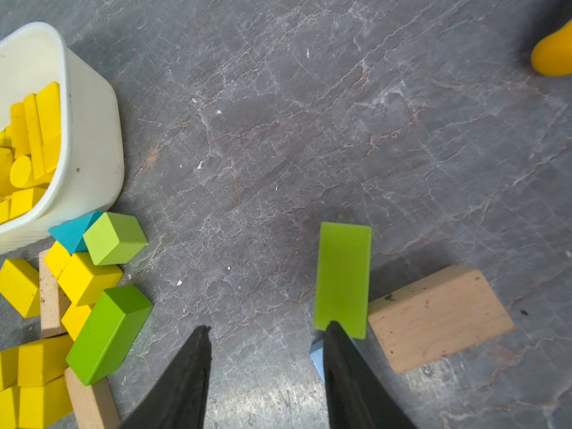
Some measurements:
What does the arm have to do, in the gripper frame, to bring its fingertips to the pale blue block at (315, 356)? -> right: 0.031 m, then down: 0.057 m, then forward: 0.033 m
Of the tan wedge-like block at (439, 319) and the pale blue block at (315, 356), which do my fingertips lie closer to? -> pale blue block
